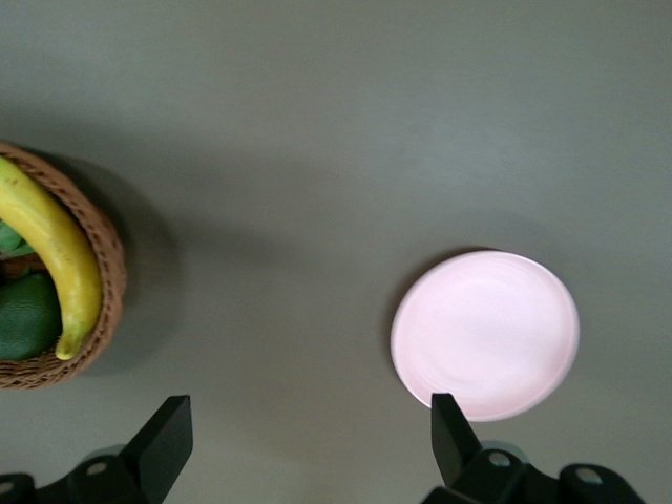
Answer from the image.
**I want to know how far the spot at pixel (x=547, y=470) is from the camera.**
Approximately 499 millimeters.

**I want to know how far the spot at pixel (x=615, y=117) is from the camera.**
Approximately 396 millimeters.

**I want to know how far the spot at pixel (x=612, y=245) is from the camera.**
Approximately 428 millimeters.

